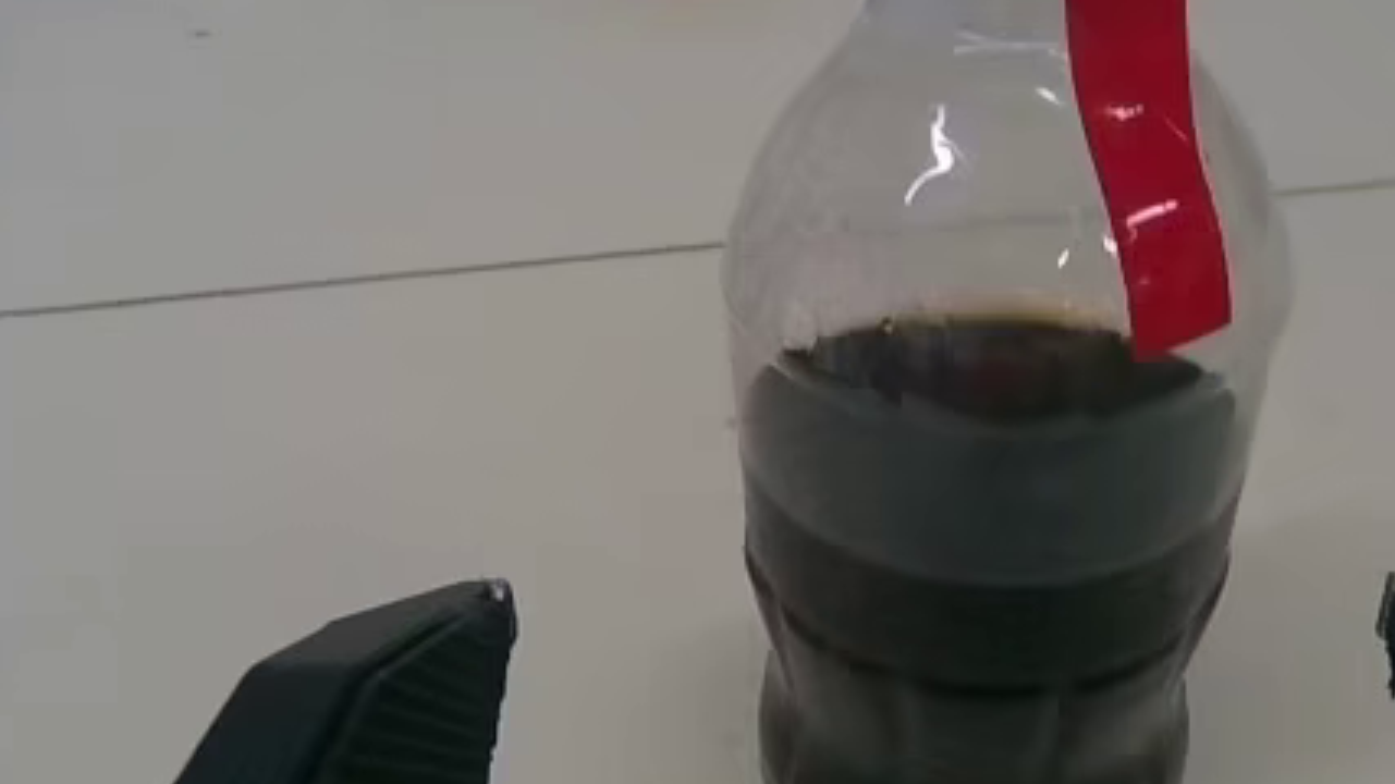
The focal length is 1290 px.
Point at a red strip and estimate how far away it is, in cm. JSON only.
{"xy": [1128, 27], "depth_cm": 11.7}
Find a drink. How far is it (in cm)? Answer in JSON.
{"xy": [991, 501], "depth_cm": 13.5}
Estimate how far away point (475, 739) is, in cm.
9.2
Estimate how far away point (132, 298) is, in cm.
32.4
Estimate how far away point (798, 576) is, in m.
0.15
